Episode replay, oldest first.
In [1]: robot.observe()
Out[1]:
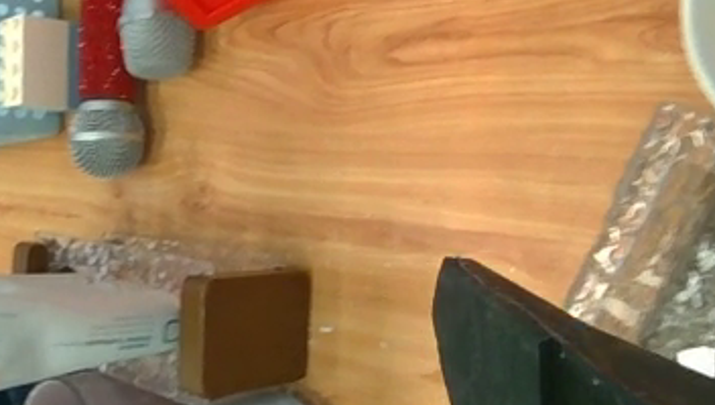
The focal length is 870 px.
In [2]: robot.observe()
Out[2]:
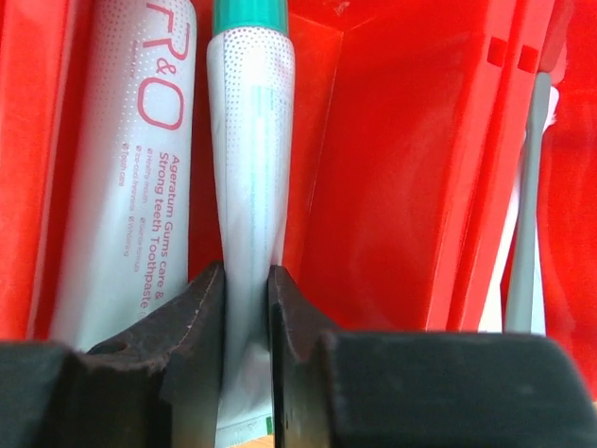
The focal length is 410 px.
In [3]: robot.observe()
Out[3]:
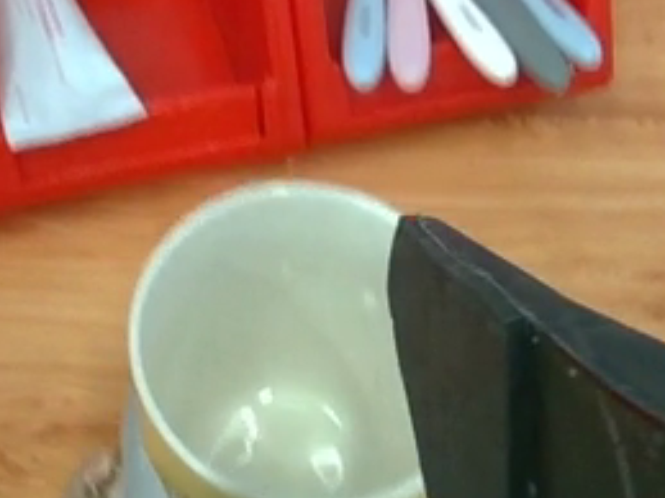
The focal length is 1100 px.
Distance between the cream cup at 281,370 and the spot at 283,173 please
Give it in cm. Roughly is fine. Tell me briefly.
Somewhere around 13 centimetres.

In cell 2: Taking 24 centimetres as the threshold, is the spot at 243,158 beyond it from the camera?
no

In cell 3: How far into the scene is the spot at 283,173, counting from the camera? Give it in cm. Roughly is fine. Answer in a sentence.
Its depth is about 43 centimetres.

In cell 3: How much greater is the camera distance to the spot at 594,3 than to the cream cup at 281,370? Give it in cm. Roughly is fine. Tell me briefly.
10 centimetres, approximately.

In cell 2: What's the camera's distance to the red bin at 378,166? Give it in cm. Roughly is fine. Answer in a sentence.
The red bin at 378,166 sits about 15 centimetres away.

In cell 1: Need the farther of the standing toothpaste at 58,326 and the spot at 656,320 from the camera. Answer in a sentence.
The farther one is the standing toothpaste at 58,326.

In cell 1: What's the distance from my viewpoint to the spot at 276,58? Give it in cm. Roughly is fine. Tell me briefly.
Roughly 50 centimetres.

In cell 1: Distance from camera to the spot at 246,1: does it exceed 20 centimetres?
yes

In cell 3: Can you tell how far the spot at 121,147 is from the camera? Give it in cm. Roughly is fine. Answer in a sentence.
It's 39 centimetres away.

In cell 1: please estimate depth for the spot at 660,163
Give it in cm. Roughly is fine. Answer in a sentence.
Its depth is about 26 centimetres.

